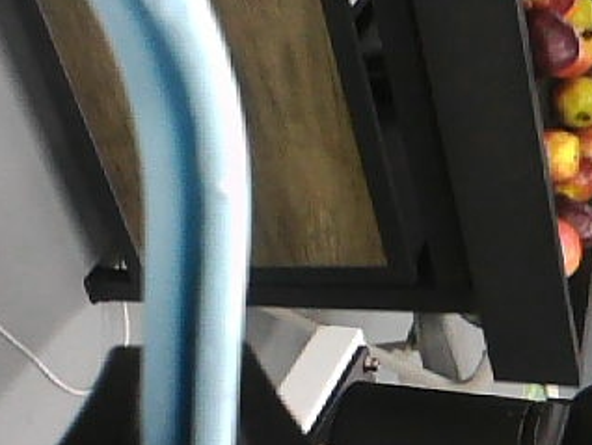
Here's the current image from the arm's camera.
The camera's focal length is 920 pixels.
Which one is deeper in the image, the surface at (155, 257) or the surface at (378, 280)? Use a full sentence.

Ranking the surface at (378, 280) and the surface at (155, 257) by depth, the farther comes out as the surface at (378, 280).

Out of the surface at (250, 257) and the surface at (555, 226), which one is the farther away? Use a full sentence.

Of the surface at (250, 257) and the surface at (555, 226), the camera is farther from the surface at (250, 257).

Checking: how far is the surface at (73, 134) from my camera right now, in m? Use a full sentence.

The surface at (73, 134) appears at a camera distance of 1.49 meters.

